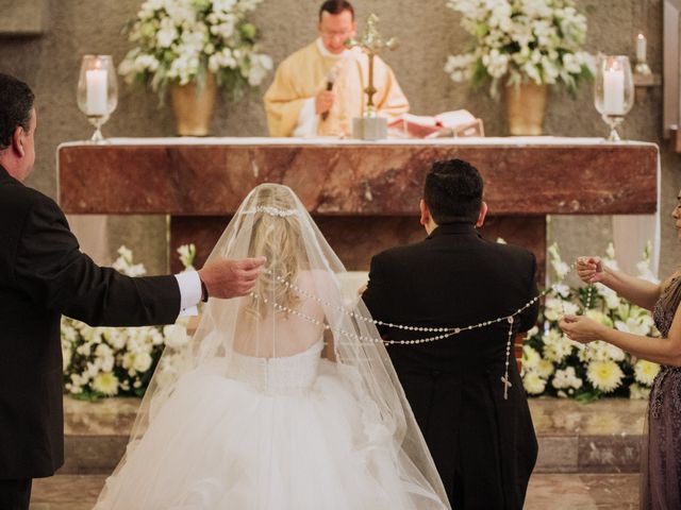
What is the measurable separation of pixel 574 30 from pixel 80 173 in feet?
10.4

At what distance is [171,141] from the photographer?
6.07 m

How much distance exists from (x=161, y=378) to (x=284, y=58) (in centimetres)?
468

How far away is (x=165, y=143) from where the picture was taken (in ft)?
19.5

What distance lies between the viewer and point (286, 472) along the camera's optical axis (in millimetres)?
3492

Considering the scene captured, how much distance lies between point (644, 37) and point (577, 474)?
3.68 m

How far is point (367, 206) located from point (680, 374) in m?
2.44

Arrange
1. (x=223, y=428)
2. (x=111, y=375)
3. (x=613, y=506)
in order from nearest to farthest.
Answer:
(x=223, y=428) < (x=613, y=506) < (x=111, y=375)

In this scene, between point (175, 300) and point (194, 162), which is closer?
point (175, 300)

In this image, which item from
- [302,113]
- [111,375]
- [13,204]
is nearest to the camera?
[13,204]

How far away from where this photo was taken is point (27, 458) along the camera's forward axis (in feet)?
10.0

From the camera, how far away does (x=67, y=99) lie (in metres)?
8.35

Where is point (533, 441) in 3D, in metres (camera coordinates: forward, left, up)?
(3.80, -0.60, -0.58)

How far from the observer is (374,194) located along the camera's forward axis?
589 cm

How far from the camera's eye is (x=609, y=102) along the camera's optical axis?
20.0ft

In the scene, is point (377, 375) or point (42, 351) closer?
point (42, 351)

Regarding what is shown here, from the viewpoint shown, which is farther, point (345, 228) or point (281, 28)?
point (281, 28)

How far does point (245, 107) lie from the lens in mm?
8367

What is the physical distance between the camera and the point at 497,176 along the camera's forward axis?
5934mm

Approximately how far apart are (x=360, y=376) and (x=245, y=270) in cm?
69

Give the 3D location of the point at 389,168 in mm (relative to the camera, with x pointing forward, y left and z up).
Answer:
(5883, -238, 417)

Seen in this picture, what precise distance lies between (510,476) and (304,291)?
84cm

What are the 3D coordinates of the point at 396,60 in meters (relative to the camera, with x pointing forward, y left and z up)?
(8.35, -0.38, 1.33)
